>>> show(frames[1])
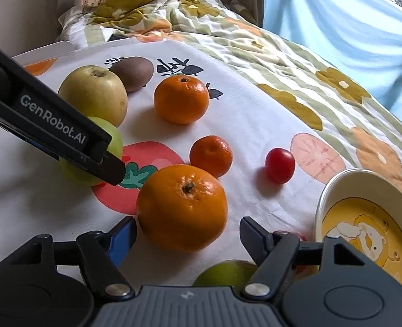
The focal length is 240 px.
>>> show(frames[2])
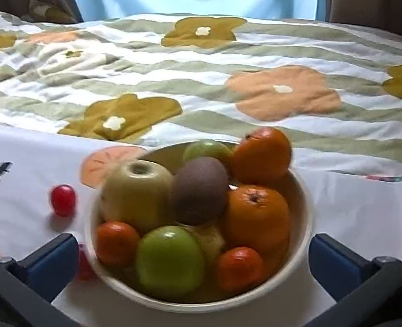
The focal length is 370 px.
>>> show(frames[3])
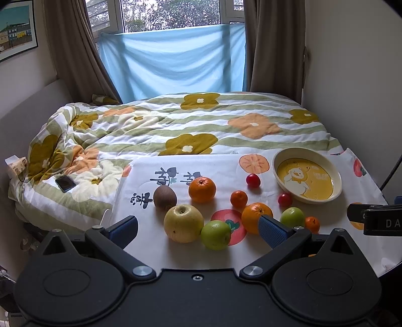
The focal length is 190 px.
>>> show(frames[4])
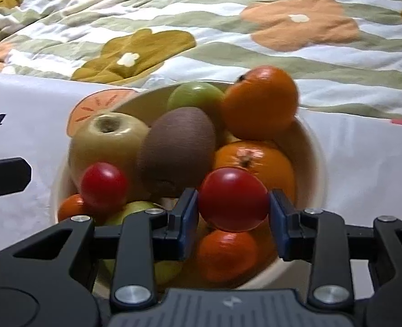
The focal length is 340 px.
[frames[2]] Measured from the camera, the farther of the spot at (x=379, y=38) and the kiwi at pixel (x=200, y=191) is the spot at (x=379, y=38).
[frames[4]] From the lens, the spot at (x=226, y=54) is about 26.5 inches away.
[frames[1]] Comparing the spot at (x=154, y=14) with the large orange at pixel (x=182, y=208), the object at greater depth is the spot at (x=154, y=14).
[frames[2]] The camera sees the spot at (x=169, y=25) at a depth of 50.8 inches.
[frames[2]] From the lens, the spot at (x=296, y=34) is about 44.4 inches away.
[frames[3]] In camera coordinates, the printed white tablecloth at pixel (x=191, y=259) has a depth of 12.3 inches.
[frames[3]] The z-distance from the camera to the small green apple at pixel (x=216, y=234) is 11.8 inches.
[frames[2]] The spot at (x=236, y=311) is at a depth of 10.8 inches.
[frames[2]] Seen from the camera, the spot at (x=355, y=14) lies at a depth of 50.9 inches.
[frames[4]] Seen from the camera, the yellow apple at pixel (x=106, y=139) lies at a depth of 8.8 inches.
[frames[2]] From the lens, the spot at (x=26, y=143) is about 18.8 inches away.
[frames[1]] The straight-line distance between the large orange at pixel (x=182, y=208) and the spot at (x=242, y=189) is 3.6 inches.
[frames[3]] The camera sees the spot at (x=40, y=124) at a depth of 38.1 inches.
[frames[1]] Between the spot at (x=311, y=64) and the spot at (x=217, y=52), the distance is 19.4 inches.
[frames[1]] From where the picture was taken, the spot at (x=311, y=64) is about 39.4 inches away.
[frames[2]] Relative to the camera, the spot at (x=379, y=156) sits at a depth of 26.0 inches.
